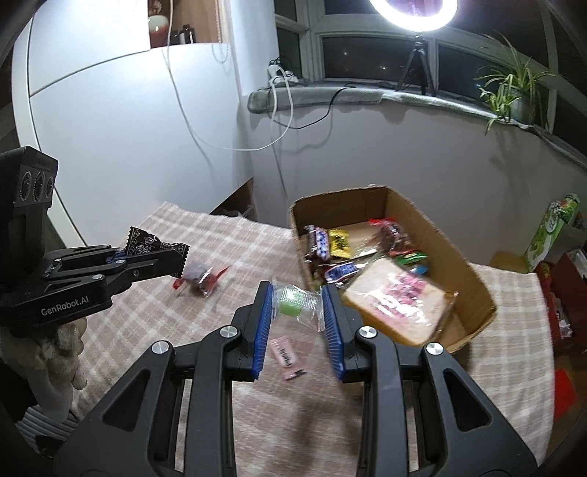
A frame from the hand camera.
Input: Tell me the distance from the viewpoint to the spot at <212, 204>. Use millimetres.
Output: about 677 millimeters
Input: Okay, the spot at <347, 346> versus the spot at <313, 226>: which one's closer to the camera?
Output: the spot at <347, 346>
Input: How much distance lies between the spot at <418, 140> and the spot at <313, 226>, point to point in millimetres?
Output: about 443 millimeters
